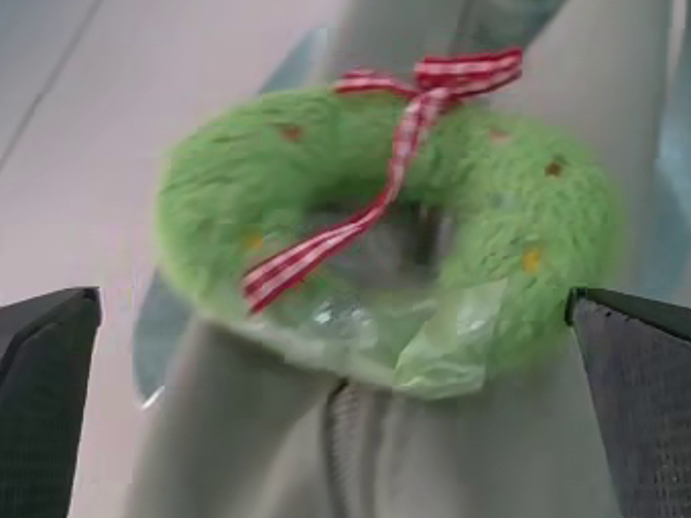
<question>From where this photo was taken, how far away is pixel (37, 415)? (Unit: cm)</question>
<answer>7 cm.</answer>
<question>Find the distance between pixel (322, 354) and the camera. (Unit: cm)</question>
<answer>12 cm.</answer>
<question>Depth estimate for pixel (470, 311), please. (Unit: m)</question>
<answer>0.12 m.</answer>
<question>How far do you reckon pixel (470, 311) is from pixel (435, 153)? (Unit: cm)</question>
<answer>3 cm.</answer>
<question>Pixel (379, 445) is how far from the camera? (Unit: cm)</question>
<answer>13 cm.</answer>
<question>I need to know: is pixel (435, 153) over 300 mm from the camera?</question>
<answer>No.</answer>
